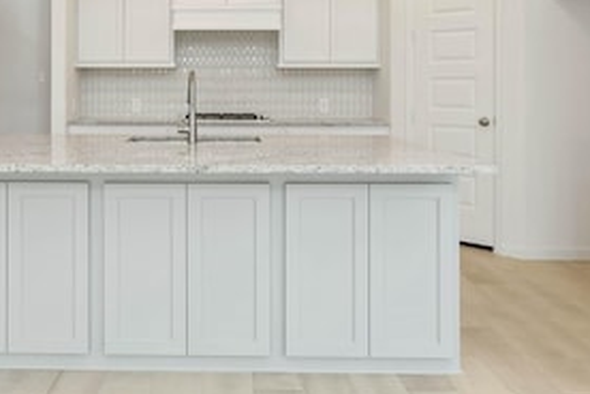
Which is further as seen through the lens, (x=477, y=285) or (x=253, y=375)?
(x=477, y=285)

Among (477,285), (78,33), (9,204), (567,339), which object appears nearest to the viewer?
(9,204)

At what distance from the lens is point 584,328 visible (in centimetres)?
342

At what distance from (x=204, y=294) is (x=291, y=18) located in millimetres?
3052

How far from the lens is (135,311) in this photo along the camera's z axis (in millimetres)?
2663

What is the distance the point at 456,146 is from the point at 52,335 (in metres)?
3.11

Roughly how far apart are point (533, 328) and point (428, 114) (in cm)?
192

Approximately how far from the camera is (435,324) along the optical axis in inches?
109

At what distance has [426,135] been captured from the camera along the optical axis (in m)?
4.94

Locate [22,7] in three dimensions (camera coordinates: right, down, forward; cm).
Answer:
(-313, -216, 731)

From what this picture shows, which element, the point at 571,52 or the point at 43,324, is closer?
the point at 43,324

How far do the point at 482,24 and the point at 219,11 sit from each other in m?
1.84

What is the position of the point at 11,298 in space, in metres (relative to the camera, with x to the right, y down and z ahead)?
(-1.11, 0.40, 2.60)

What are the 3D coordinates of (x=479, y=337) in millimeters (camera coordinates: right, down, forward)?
(791, 598, 3256)

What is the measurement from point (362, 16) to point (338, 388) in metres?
3.32

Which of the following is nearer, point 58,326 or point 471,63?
point 58,326

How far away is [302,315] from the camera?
273cm

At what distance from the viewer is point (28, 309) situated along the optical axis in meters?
2.61

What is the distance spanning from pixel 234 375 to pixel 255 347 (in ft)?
0.43

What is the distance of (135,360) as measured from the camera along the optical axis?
2.70 meters

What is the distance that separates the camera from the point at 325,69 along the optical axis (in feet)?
18.1

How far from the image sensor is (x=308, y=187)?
2667 millimetres

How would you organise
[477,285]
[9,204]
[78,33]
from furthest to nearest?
[78,33]
[477,285]
[9,204]
